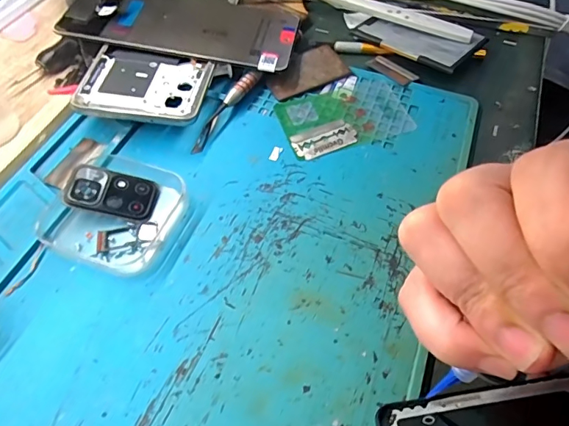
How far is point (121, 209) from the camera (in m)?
0.233
